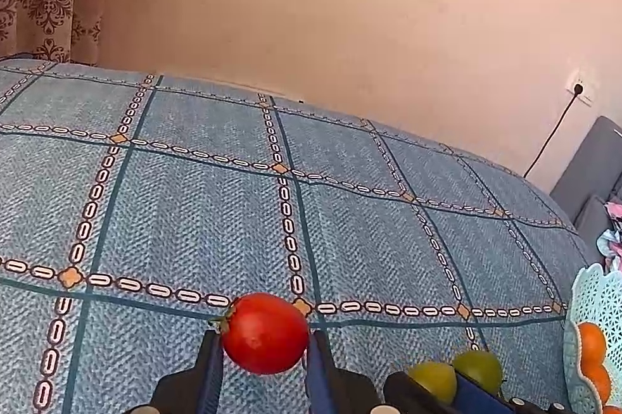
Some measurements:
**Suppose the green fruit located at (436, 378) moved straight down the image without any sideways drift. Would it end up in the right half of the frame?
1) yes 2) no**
1) yes

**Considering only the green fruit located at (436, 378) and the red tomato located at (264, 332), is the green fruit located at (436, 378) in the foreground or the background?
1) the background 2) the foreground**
1) the background

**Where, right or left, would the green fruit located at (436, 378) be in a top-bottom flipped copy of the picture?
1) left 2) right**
2) right

